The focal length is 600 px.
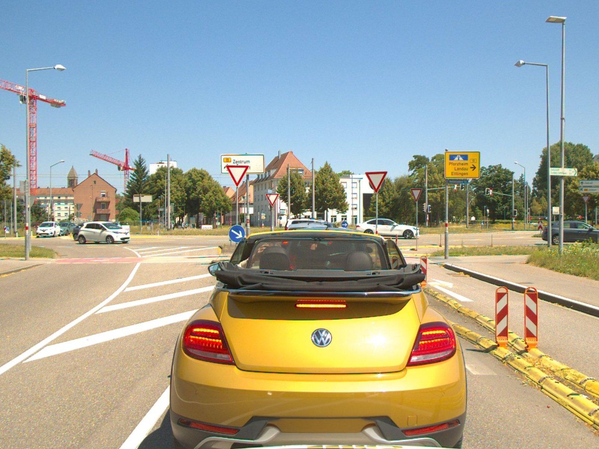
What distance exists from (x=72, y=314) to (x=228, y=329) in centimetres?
822

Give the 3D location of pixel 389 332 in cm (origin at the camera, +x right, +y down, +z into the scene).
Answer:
(50, 57, 333)

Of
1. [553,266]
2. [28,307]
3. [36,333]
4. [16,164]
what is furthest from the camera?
[16,164]

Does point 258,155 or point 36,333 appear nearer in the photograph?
point 36,333

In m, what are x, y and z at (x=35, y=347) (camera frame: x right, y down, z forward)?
(-3.39, 1.50, 7.92)

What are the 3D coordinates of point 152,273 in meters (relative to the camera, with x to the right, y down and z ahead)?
(-4.57, 1.45, 18.95)

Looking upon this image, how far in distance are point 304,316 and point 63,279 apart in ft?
54.0

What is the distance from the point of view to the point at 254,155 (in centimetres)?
2552

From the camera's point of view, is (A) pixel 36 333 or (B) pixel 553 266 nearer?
(A) pixel 36 333

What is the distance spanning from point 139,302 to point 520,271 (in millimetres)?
10976

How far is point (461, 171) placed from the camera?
83.6ft

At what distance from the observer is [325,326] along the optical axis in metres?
3.34

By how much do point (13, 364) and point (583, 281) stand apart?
41.3 ft

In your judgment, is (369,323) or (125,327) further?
(125,327)

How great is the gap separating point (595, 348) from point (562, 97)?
15325 mm

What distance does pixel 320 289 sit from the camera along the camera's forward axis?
359 cm

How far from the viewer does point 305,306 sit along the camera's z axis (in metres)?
3.47

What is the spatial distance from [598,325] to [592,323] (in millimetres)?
150

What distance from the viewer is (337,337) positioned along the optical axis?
322 centimetres

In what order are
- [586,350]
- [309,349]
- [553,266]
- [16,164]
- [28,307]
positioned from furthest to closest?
[16,164] > [553,266] > [28,307] > [586,350] > [309,349]

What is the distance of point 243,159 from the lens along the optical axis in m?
25.5

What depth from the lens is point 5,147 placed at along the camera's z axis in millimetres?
35668

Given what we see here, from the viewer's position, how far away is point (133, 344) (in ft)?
25.4
